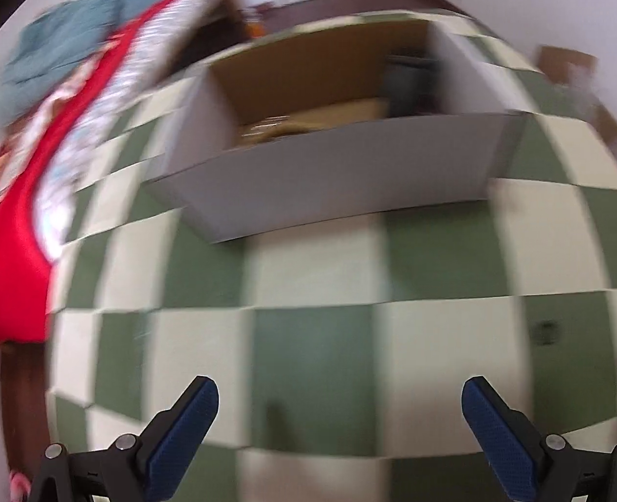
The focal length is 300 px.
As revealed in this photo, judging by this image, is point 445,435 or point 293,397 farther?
point 293,397

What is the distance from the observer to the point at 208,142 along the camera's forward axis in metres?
0.18

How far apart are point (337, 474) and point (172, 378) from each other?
113 millimetres

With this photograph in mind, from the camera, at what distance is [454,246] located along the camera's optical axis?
15.1cm

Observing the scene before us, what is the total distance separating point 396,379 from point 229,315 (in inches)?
3.92

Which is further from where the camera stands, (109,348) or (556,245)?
(109,348)

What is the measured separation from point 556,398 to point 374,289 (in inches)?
4.66

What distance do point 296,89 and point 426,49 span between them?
0.337 ft

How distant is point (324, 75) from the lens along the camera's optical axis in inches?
7.83

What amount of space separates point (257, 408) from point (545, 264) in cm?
18.1

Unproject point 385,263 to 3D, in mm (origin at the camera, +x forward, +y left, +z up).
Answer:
(156, -41, -7)

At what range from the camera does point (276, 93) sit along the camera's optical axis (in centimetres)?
21.2

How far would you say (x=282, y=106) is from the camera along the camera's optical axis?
22.3 cm

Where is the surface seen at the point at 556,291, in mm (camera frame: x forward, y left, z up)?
(123, -137, -18)

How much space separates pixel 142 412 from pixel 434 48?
32.5 cm

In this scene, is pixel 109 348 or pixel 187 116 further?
pixel 109 348

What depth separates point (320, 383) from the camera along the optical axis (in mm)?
138

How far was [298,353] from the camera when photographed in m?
0.15

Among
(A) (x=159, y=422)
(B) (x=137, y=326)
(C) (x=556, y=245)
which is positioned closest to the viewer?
(A) (x=159, y=422)

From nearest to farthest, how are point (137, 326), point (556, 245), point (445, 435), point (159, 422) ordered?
point (159, 422), point (445, 435), point (556, 245), point (137, 326)

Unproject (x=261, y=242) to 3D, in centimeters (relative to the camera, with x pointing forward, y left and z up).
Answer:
(18.3, 2.9, 0.6)

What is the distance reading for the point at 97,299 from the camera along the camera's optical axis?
209mm

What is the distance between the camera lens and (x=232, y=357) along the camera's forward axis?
6.15 inches
